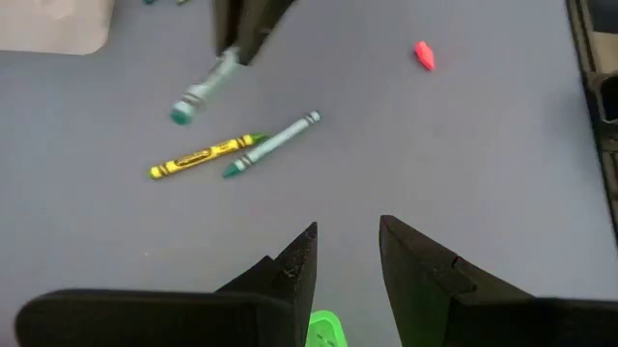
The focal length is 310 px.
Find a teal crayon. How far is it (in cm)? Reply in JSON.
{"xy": [252, 157], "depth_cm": 24.3}
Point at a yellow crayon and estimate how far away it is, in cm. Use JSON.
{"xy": [233, 145], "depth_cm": 24.0}
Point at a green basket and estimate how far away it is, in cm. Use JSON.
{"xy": [324, 333], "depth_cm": 17.6}
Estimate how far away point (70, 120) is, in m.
0.240
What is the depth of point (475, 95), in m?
0.279
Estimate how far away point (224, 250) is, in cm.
22.5
